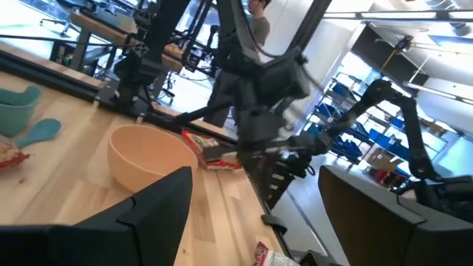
- Does the tan bowl at pixel column 148, row 154 appear on the right-hand side relative to the gripper?
- No.
